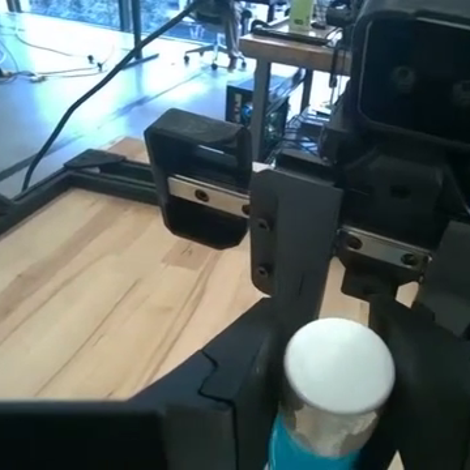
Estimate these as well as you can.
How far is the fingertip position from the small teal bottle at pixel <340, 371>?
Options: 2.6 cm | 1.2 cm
2.6 cm
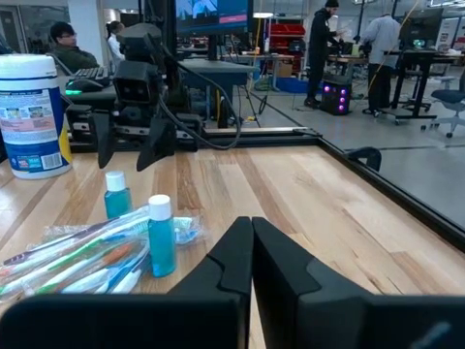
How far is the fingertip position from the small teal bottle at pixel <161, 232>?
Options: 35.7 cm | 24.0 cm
24.0 cm
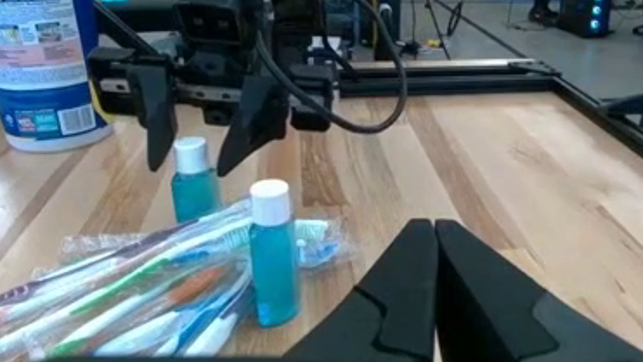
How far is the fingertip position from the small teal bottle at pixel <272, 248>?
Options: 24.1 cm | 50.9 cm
24.1 cm
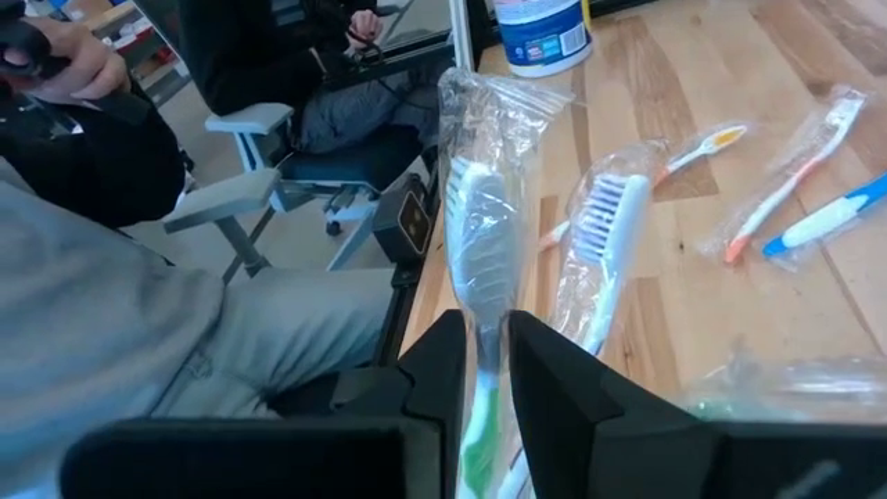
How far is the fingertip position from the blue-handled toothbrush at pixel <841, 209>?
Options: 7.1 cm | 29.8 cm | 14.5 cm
29.8 cm
